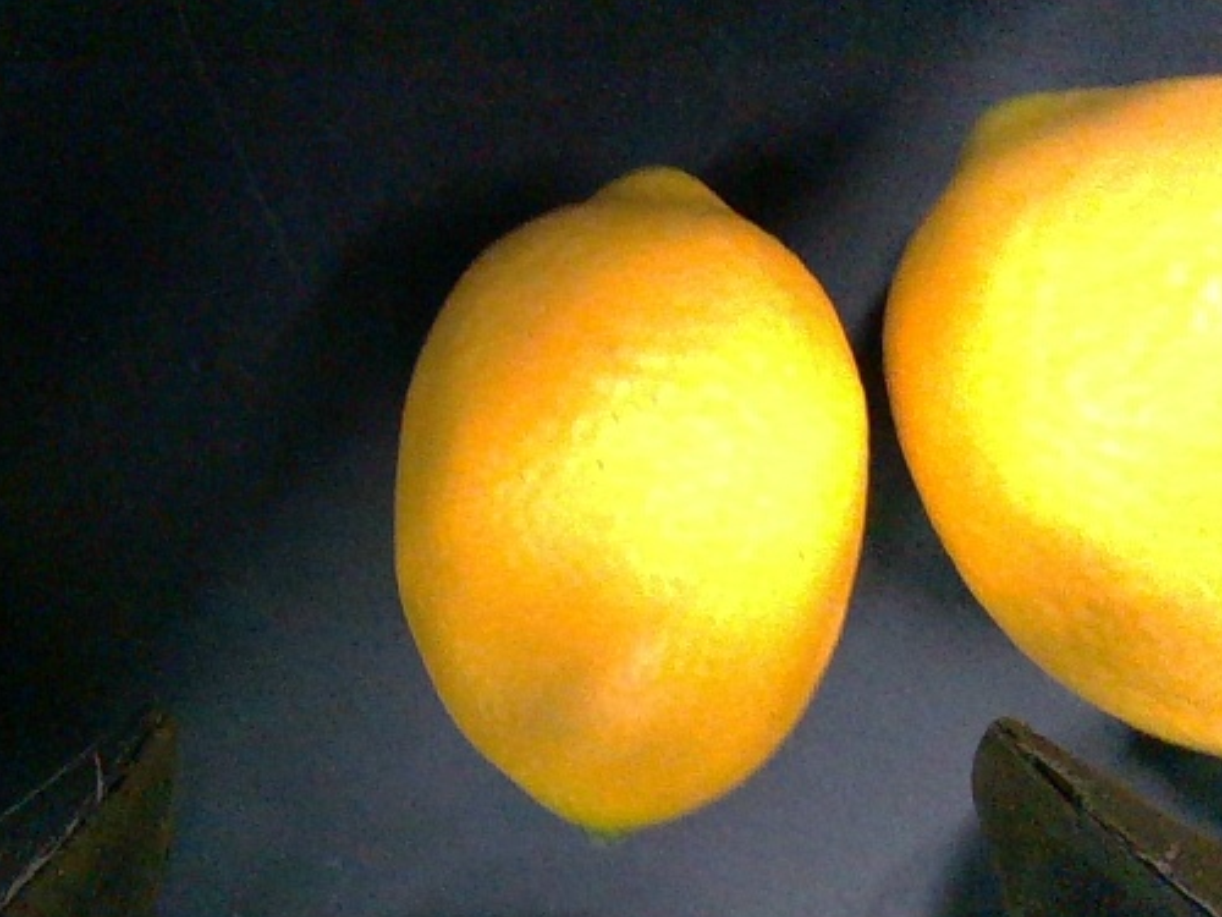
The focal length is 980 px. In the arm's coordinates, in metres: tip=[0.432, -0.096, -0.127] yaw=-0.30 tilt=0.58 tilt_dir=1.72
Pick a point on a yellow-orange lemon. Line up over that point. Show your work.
Yellow-orange lemon: pixel (629, 495)
Going straight down, the gripper lands at: (587, 729)
Error right in the picture ≈ 0.005 m
Error up in the picture ≈ 0.027 m
Picture right, in the arm's axes = (cos(yaw), sin(yaw)) = (cos(-0.30), sin(-0.30)) = (0.955, -0.296)
Picture up, in the arm's axes = (-sin(yaw), cos(yaw)) = (0.296, 0.955)
Move = error right * picture right + error up * picture up = 0.005 * (0.955, -0.296) + 0.027 * (0.296, 0.955) = (0.013, 0.024) m
Target = tip + move = (0.432, -0.096) + (0.013, 0.024) = (0.445, -0.072) m
Length of the move = sqrt(0.013^2 + 0.024^2) = 0.027 m
Lined up before moving (within 0.02 m)? 0.027 >= 0.02, so no
